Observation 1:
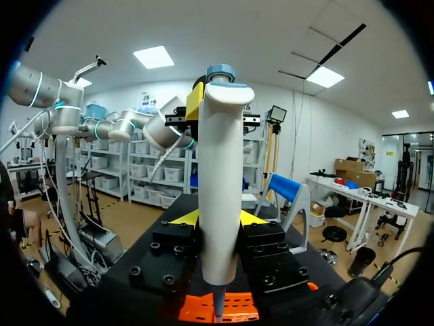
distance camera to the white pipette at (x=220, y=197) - 0.11 metres.
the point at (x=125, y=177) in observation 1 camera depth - 2.49 metres.
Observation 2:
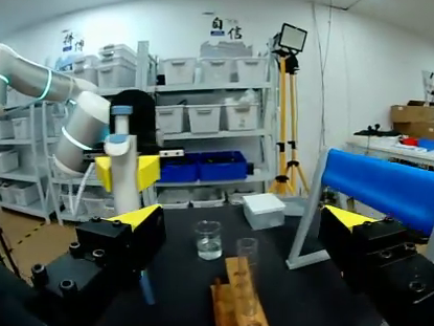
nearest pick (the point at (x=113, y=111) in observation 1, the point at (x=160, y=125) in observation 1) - The point at (x=160, y=125) in observation 1.
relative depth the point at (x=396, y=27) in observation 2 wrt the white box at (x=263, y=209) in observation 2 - 1.62 metres.
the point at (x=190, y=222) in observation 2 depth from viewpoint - 0.71 metres.
